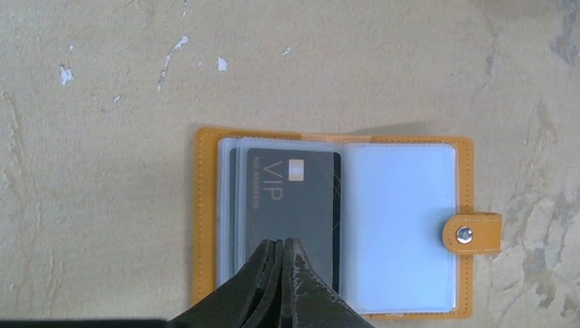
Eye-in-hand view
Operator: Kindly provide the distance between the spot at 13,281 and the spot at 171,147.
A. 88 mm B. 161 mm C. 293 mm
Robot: A
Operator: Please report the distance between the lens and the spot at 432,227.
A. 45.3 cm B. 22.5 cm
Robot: B
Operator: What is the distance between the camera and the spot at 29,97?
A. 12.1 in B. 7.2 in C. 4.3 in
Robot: B
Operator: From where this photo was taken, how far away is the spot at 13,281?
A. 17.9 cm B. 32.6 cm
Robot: A
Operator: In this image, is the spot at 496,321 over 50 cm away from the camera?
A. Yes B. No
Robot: B
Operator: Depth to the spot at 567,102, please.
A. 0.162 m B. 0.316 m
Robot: B
